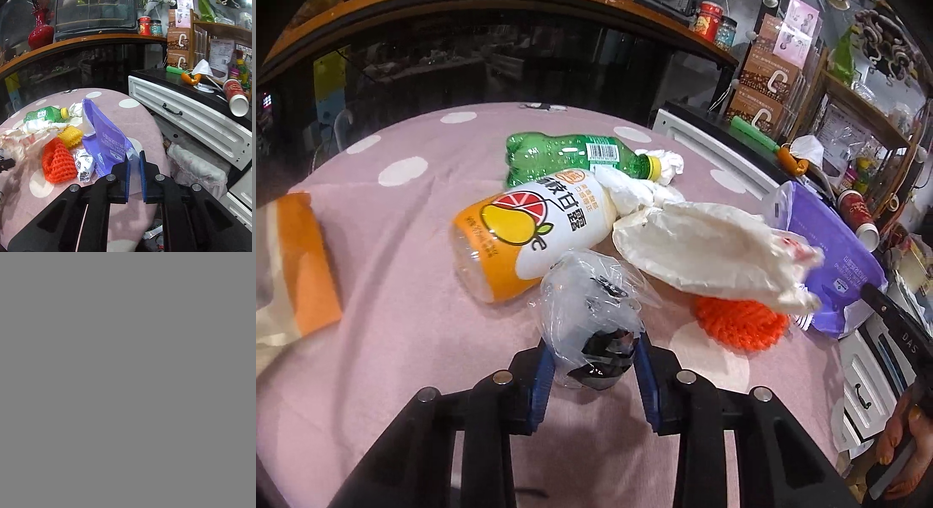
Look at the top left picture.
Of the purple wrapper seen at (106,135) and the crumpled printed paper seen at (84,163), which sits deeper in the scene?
crumpled printed paper
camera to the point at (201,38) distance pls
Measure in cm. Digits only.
45.3
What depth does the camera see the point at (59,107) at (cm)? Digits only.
43.3
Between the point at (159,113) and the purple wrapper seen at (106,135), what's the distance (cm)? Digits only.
49.8
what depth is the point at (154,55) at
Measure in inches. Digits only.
40.6
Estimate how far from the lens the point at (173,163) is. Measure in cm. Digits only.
55.9
